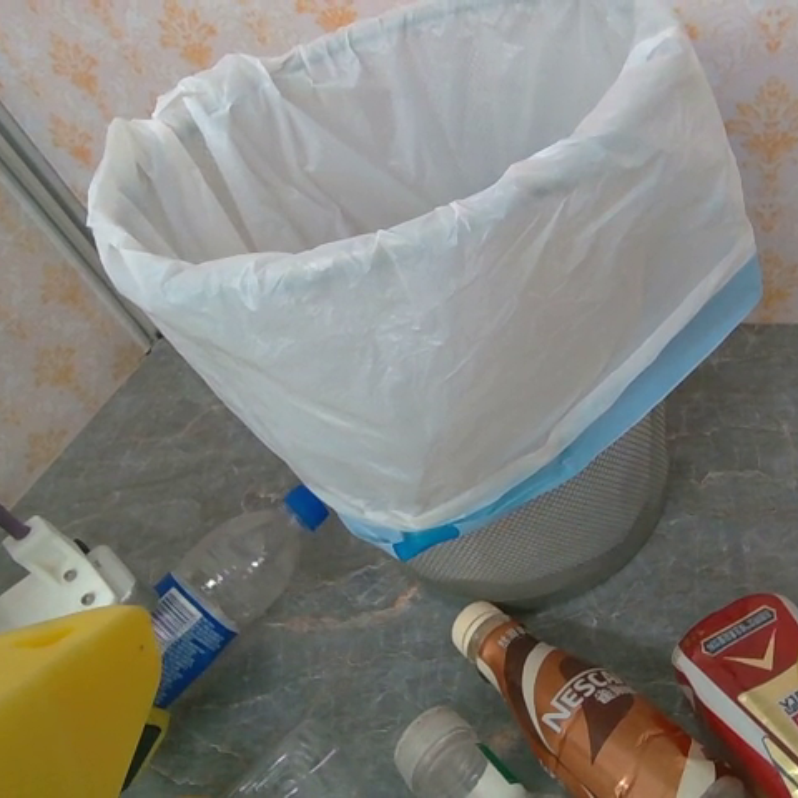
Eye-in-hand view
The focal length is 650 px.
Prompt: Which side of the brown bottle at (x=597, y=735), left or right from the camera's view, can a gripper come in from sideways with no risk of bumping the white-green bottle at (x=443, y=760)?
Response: right

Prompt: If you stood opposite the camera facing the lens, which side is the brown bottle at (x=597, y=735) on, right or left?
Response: left

